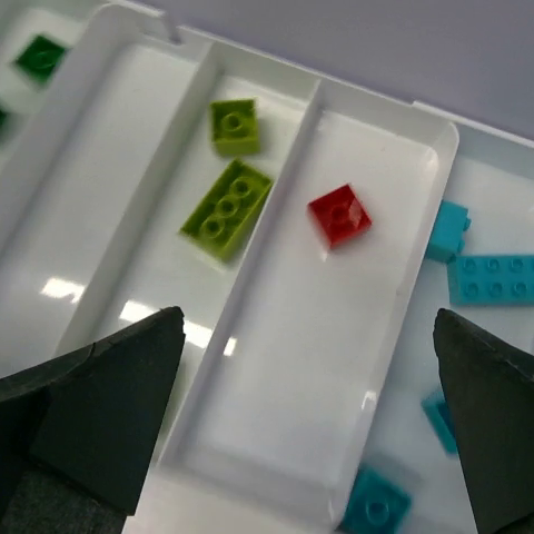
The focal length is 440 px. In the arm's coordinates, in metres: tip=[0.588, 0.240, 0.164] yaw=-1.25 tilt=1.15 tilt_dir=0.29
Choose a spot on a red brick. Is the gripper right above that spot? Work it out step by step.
Red brick: pixel (338, 217)
Where the gripper would land: (304, 350)
Gap right in the picture ≈ 0.021 m
Gap up in the picture ≈ 0.085 m
Picture right, in the arm's axes = (cos(yaw), sin(yaw)) = (cos(-1.25), sin(-1.25)) = (0.315, -0.949)
Picture up, in the arm's axes = (-sin(yaw), cos(yaw)) = (0.949, 0.315)
Move = gap right × picture right + gap up × picture up = 0.021 × (0.315, -0.949) + 0.085 × (0.949, 0.315) = (0.087, 0.007) m
New position = tip + move = (0.588, 0.240) + (0.087, 0.007) = (0.675, 0.247) m
Length of the move = √(0.087² + 0.007²) = 0.087 m
Lined up (within 0.02 m)? 0.087 ≥ 0.02, so no
